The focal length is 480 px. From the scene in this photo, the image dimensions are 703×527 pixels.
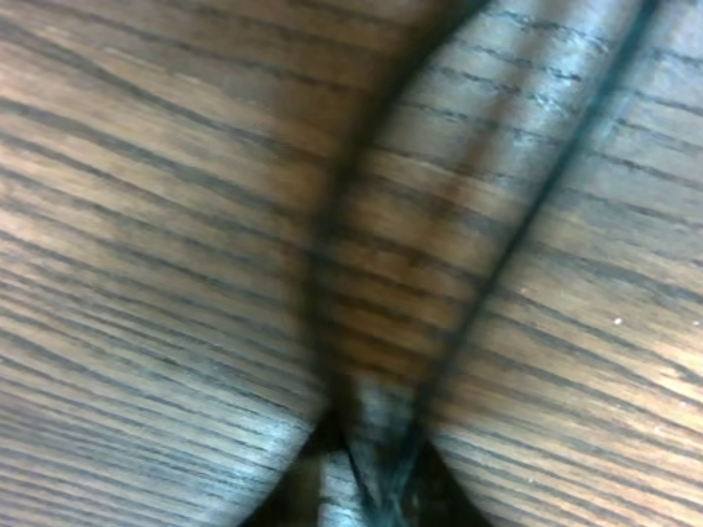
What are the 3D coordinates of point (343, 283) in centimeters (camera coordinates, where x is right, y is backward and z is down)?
(-0.1, -8.7, 0.4)

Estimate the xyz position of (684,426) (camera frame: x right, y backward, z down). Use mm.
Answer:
(67, -92, 33)

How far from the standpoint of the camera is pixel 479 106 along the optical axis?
0.248ft

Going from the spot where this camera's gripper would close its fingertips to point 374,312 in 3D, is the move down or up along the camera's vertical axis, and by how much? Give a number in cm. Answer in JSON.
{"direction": "up", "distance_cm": 2.5}

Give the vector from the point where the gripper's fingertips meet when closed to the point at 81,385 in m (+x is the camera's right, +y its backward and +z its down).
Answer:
(-0.058, -0.003, -0.009)

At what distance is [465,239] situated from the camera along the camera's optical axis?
0.272ft

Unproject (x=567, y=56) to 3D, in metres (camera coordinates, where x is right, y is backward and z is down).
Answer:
(0.034, -0.072, -0.032)

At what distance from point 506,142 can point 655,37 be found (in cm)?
2.7

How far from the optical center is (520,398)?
92 mm

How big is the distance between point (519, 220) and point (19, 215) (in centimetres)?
8.8

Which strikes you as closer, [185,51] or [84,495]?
[185,51]

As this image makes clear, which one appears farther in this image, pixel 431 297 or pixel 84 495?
pixel 84 495

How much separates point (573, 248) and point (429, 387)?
0.038 meters

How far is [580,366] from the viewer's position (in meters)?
0.089

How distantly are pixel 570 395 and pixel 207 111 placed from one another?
8.5cm

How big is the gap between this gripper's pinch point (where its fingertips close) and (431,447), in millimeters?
13

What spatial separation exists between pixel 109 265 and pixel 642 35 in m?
0.098

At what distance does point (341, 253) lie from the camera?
85mm

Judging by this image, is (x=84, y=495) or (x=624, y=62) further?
(x=84, y=495)

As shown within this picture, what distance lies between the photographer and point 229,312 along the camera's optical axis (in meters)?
0.090

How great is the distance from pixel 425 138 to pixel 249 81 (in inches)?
1.17

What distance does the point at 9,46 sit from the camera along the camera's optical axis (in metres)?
0.078

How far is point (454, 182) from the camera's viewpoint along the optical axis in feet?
0.262

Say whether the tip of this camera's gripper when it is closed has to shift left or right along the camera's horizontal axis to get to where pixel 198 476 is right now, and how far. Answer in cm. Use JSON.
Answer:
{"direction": "left", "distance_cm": 3.7}

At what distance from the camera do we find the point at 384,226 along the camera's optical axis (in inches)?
3.27
